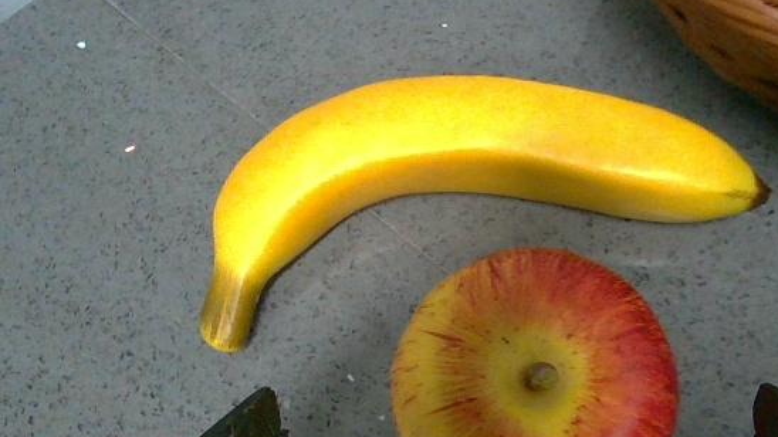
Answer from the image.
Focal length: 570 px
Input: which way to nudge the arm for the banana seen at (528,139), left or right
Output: right
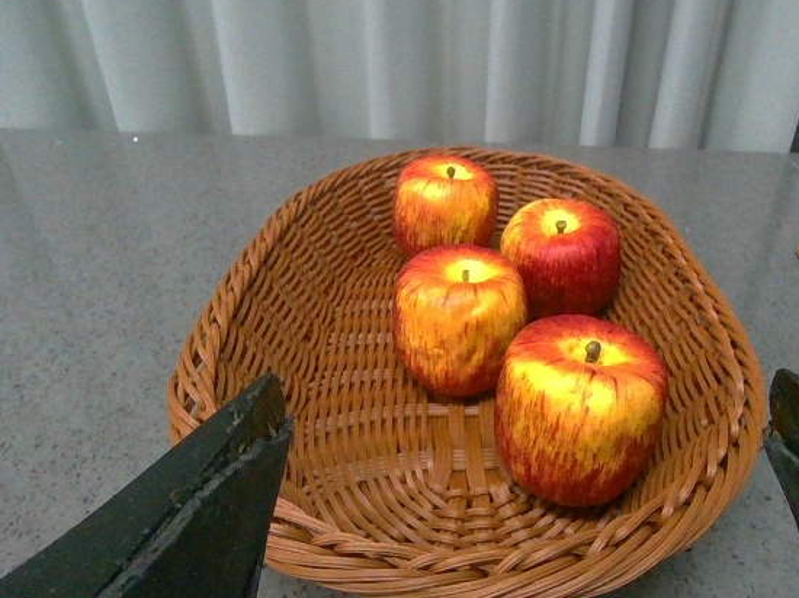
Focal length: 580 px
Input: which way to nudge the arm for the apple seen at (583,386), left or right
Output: right
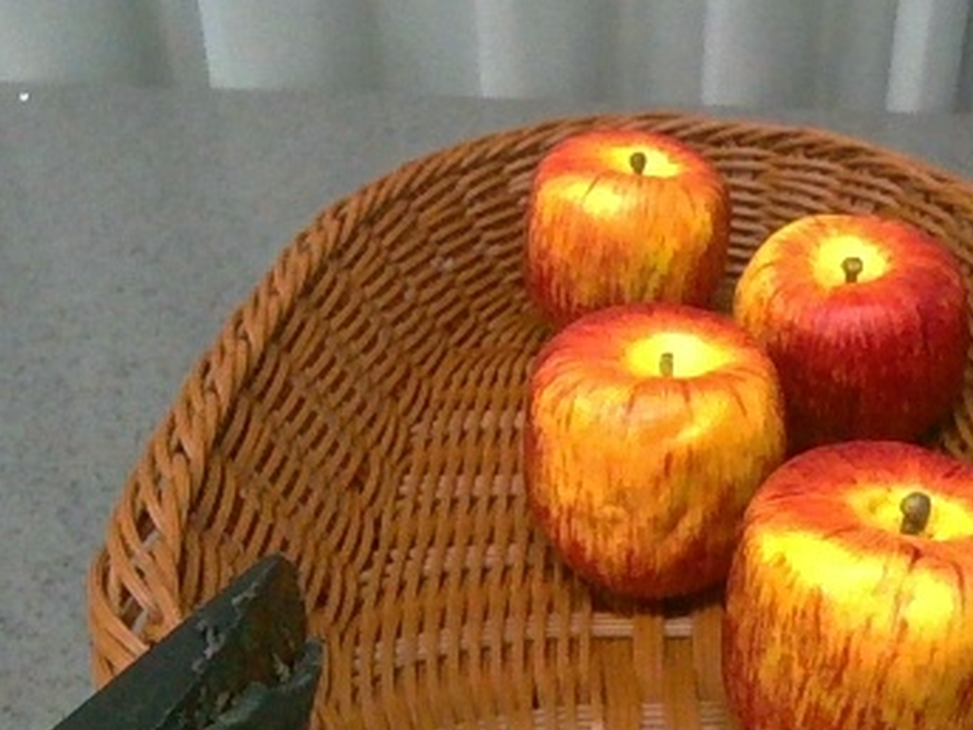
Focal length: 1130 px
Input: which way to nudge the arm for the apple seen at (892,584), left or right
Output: right
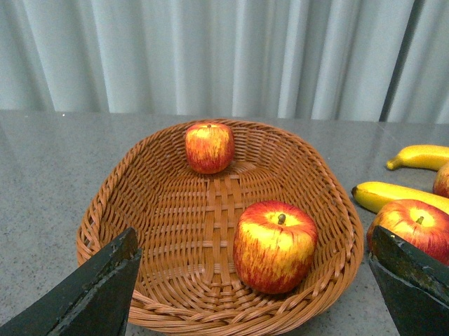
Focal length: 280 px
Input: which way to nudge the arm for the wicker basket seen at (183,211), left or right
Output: left
